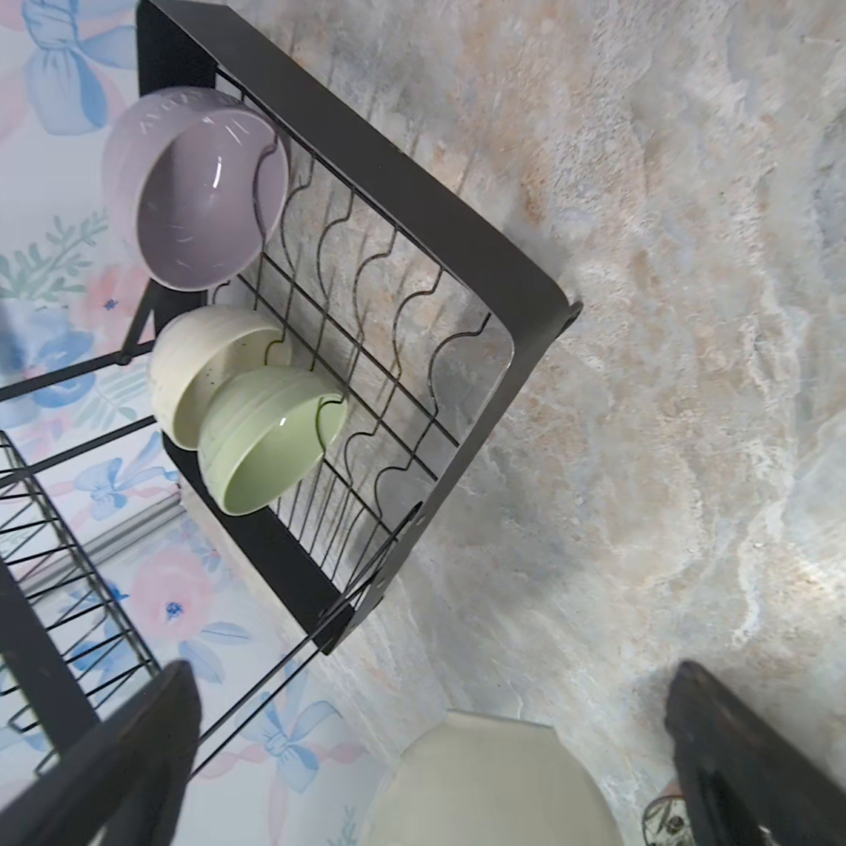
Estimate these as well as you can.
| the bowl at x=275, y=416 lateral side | left |
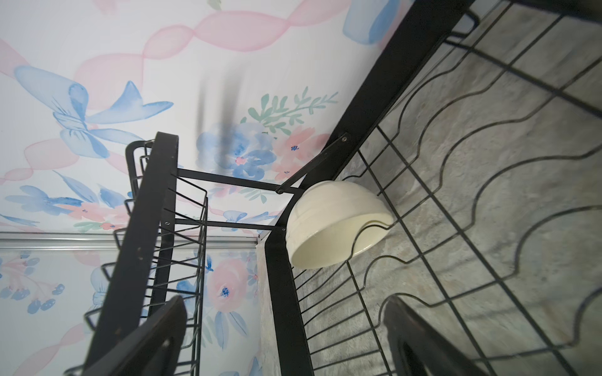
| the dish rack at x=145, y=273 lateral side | left |
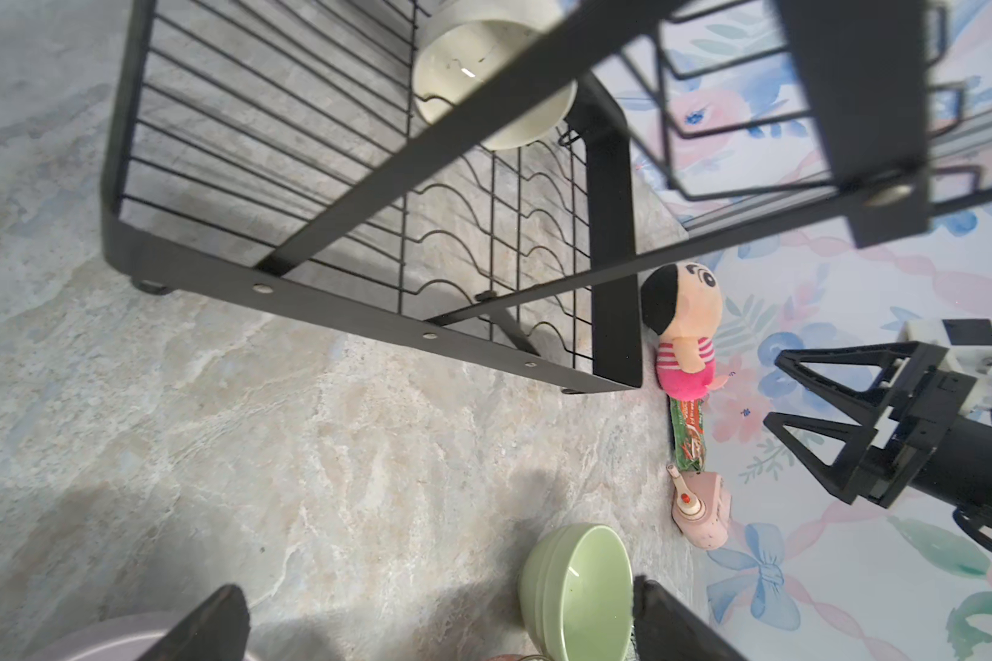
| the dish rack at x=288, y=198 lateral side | left |
